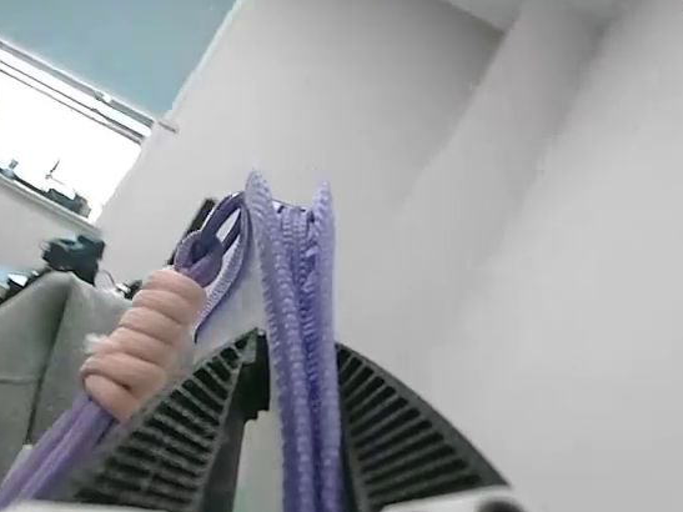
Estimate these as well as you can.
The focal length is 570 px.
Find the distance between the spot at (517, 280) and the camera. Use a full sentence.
The camera is separated from the spot at (517, 280) by 4.4 feet.
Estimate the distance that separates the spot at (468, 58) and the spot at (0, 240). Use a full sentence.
The real-world distance between the spot at (468, 58) and the spot at (0, 240) is approximately 6.2 feet.
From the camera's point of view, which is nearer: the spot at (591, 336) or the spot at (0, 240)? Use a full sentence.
Of the spot at (591, 336) and the spot at (0, 240), the shallower in depth is the spot at (591, 336).
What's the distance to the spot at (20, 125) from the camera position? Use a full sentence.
In camera coordinates, the spot at (20, 125) has a depth of 7.3 feet.
